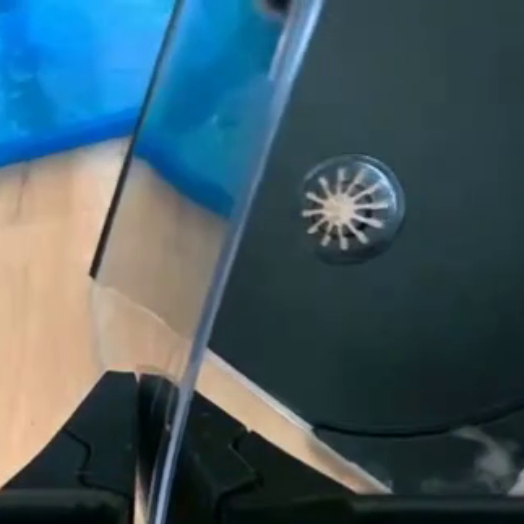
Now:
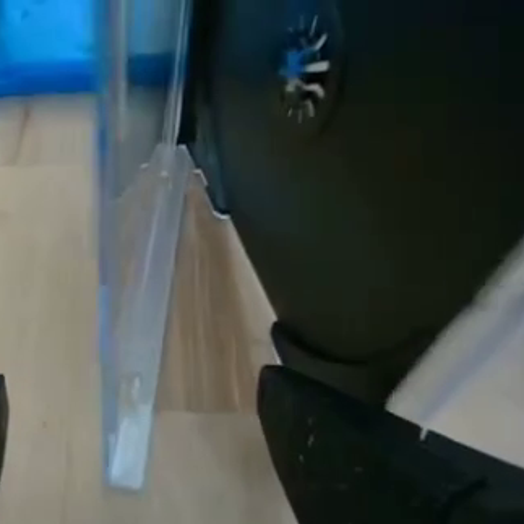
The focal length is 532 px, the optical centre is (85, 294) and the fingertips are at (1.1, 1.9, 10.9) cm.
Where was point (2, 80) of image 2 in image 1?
[6, 153]
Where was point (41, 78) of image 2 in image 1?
[35, 146]
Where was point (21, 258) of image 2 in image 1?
[21, 300]
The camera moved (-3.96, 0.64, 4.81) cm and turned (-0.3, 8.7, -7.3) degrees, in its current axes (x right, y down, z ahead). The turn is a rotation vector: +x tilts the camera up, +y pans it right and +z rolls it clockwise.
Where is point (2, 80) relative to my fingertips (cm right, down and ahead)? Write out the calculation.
In image 1: (6, 153)
Lens distortion: small
Without the rotation = (6, 153) rotated by (0.3, -8.7, 7.3) degrees = (-59, 131)
Disparity in x = -59 - 2 = -61 px
Pixels from centre = -59 - 85 = -144 px
Depth = (focal length · move right - pixels from centre · move ahead) / disparity = (532 · (-3.96) - (-144) · 4.81) / (-61) = (-2106.72 - (-692.64)) / (-61) = -1414.08 / (-61) = 23.2 cm
Right of the camera = (x - centre x) · depth / focal length = (2 - 85) · 23.2 / 532 = -3.6 cm
Down from the camera = (y - centre y) · depth / focal length = (80 - 294) · 23.2 / 532 = -9.3 cm
From the fingertips = (right, down, depth) - fingertips = (-3.6, -9.3, 23.2) - (1.1, 1.9, 10.9) = (-4.7, -11.2, 12.3) cm
Would closing now pinch that exact spot? no
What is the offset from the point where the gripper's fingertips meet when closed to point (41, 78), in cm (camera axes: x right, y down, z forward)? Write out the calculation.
In image 1: (35, 146)
Lens distortion: small
Without the rotation = (35, 146) rotated by (0.3, -8.7, 7.3) degrees = (-28, 129)
Disparity in x = -28 - 41 = -69 px
Pixels from centre = -28 - 85 = -113 px
Depth = (focal length · move right - pixels from centre · move ahead) / disparity = (532 · (-3.96) - (-113) · 4.81) / (-69) = (-2106.72 - (-543.53)) / (-69) = -1563.19 / (-69) = 22.7 cm
Right of the camera = (x - centre x) · depth / focal length = (41 - 85) · 22.7 / 532 = -1.9 cm
Down from the camera = (y - centre y) · depth / focal length = (78 - 294) · 22.7 / 532 = -9.2 cm
From the fingertips = (right, down, depth) - fingertips = (-1.9, -9.2, 22.7) - (1.1, 1.9, 10.9) = (-3.0, -11.1, 11.8) cm
Would closing now pinch that exact spot? no
